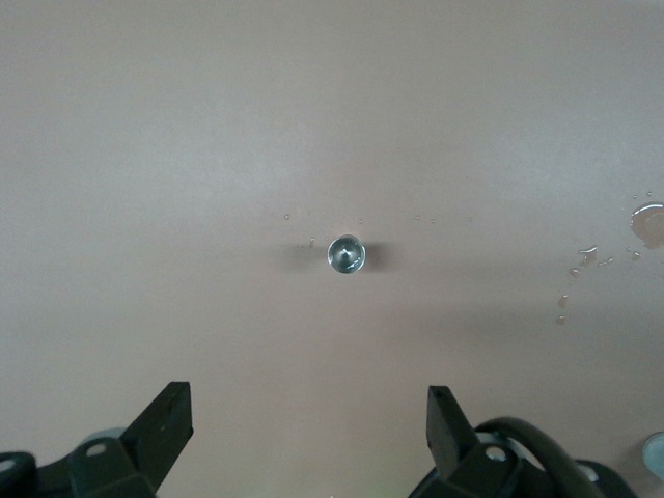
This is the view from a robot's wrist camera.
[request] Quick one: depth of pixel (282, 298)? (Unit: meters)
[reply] Approx. 0.643 meters
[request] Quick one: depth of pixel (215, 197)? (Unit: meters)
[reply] Approx. 0.630 meters
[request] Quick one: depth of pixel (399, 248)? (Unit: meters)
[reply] Approx. 0.627 meters
